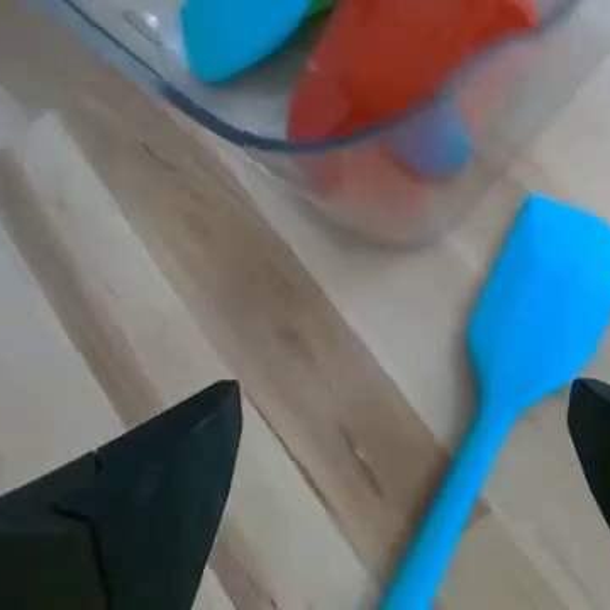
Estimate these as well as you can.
Suppose the picture is spun 180°: on which side of the handle at (422, 570) does the blue spatula at (546, 304) land, right or left?
left
If this photo were rotated 180 degrees, would the handle at (422, 570) end up to the right or left of the blue spatula at (546, 304)?
right
